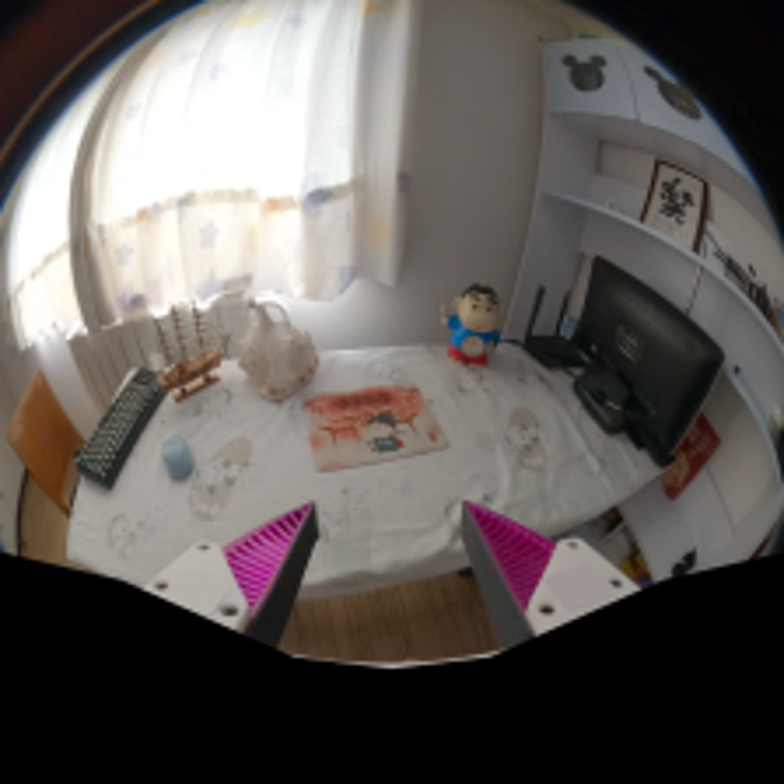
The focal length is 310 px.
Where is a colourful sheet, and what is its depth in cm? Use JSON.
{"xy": [372, 425], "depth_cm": 61.7}
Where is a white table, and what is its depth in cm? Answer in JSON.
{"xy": [386, 502], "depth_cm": 48.6}
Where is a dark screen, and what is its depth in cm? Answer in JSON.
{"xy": [649, 344], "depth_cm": 52.9}
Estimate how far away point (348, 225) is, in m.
0.73
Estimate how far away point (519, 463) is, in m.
0.57
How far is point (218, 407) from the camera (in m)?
0.60
